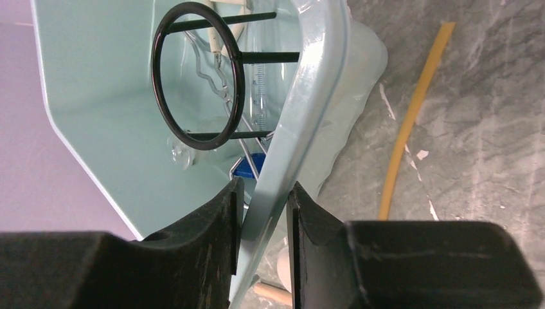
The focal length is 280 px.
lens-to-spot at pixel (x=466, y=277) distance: 3.0 cm
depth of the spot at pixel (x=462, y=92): 18.7 cm
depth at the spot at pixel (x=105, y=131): 30.0 cm
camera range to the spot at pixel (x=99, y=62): 29.4 cm
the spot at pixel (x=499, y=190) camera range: 18.8 cm
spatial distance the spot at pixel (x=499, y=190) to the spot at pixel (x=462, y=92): 7.2 cm
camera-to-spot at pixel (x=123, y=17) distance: 28.9 cm
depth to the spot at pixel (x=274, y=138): 11.7 cm
